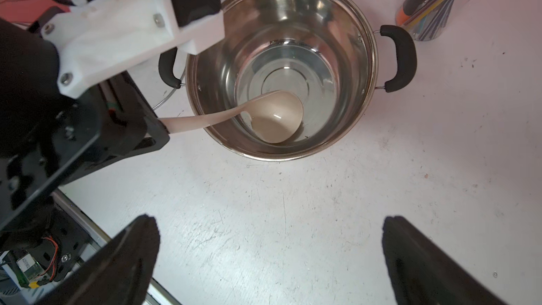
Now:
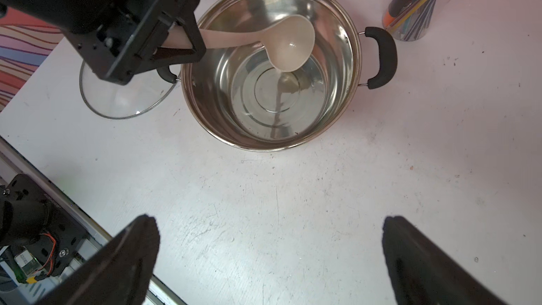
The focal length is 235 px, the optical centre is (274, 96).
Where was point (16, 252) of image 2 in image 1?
[18, 255]
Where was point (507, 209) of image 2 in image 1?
[529, 222]
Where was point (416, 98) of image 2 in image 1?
[431, 102]
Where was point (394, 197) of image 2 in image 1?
[407, 207]
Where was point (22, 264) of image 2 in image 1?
[24, 269]
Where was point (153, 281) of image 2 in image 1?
[154, 286]
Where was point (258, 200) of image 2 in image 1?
[265, 206]
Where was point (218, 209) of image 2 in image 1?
[223, 215]
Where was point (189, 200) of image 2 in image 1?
[193, 205]
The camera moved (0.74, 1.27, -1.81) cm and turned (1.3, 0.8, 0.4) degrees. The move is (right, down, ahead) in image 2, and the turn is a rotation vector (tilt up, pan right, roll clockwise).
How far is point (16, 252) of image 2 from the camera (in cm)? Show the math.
Same point in image 1: (18, 255)
Lens distortion: small, but non-square pixels can throw off triangulation
Depth: about 38.7 cm
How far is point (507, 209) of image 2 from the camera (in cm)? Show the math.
Same point in image 1: (529, 222)
Lens distortion: small, but non-square pixels can throw off triangulation
Depth: about 33.9 cm
